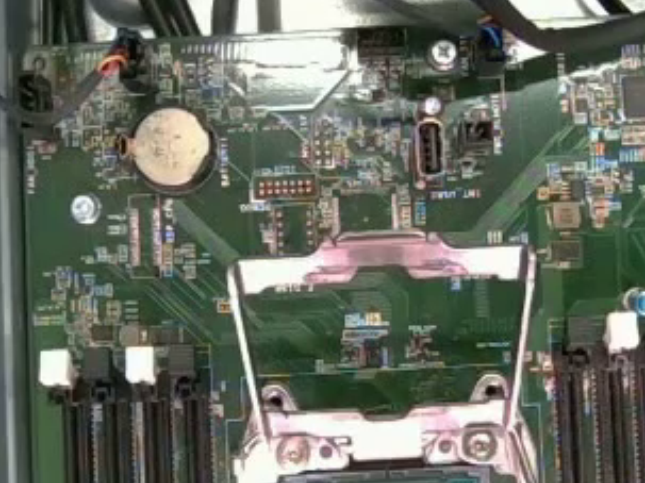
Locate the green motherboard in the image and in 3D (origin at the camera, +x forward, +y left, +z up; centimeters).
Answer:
(379, 181), at (21.9, -1.5, 1.5)

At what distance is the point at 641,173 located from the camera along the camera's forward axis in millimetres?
216

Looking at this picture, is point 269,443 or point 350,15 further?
point 350,15

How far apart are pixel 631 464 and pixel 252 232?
0.112m

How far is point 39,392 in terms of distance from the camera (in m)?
0.217

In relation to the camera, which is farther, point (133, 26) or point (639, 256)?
point (133, 26)

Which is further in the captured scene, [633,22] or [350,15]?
[350,15]

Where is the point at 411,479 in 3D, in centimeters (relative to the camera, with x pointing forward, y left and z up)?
(20.7, -2.2, -5.9)

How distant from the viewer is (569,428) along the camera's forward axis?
8.23 inches

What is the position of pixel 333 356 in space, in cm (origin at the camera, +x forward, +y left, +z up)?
(21.5, -0.3, -2.9)

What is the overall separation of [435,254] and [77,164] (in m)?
0.106

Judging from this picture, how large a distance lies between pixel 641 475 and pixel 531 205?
0.241 feet

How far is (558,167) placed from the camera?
217 mm

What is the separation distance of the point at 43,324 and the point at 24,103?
56mm

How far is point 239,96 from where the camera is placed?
0.223 m

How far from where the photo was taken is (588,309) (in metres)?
0.213

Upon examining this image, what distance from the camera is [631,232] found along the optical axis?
0.215 meters

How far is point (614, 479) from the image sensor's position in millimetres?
206
